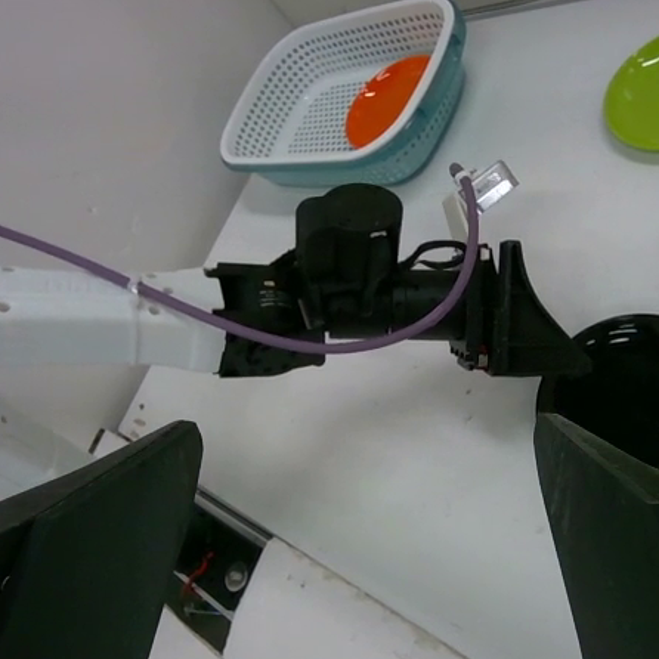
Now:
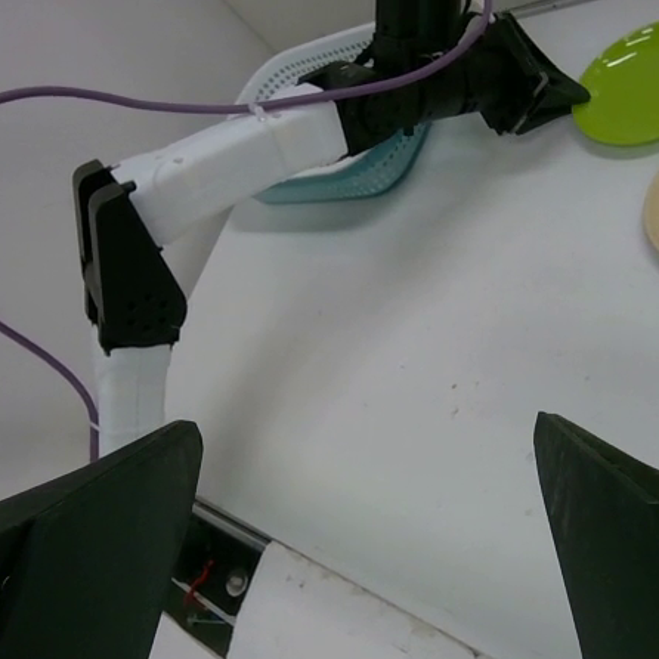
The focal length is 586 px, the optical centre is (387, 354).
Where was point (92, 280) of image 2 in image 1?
moved
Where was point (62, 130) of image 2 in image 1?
[72, 100]
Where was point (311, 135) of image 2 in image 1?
moved
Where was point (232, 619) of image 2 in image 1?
[230, 614]
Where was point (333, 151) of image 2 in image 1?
moved
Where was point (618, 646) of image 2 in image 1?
on the gripper
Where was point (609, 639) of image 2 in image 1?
on the gripper
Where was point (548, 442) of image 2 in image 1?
on the gripper
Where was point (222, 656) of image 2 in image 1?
[218, 650]
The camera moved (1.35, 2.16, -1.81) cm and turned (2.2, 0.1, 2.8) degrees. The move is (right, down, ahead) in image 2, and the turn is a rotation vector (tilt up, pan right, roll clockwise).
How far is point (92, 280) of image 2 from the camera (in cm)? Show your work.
Match in image 1: it moved, so can't triangulate
Estimated depth ≈ 44.5 cm
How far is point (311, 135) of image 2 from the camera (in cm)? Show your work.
Match in image 1: it moved, so can't triangulate
Estimated depth ≈ 45.8 cm
